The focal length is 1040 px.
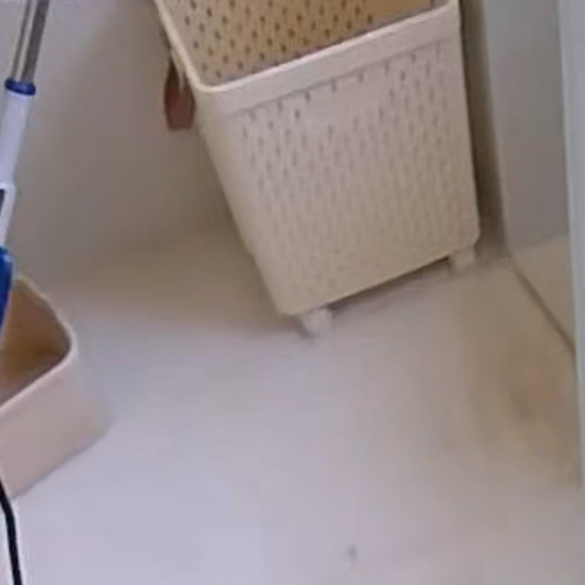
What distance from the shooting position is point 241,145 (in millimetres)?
1313

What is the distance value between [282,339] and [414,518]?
0.359m

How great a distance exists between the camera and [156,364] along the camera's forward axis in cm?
156.4

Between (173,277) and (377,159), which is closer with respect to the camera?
(377,159)

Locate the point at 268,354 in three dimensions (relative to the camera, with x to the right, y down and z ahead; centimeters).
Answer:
(-3.6, 9.3, 158.0)

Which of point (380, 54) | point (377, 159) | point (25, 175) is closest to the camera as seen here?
point (380, 54)

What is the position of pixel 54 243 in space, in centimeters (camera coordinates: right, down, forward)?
(-39.6, -8.1, 179.7)

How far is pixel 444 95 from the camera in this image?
1321 millimetres

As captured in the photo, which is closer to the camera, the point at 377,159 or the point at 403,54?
the point at 403,54

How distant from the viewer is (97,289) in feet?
5.986

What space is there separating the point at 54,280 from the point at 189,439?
1.569ft

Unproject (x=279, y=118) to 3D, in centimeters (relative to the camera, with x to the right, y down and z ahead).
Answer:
(-1.5, -21.1, 128.6)

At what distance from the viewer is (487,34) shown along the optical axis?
1203mm

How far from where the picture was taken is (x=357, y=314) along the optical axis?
159.6cm

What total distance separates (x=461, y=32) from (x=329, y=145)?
8.75 inches

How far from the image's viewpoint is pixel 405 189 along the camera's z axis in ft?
4.686

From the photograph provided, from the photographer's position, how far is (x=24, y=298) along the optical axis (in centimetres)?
149.5

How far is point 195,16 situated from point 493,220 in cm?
53.3

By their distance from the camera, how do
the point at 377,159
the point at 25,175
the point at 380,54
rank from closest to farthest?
the point at 380,54
the point at 377,159
the point at 25,175

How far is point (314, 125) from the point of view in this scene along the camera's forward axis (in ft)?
4.288

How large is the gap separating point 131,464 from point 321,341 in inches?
13.11

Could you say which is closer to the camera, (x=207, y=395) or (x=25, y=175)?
(x=207, y=395)

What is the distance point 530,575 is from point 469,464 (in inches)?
7.13
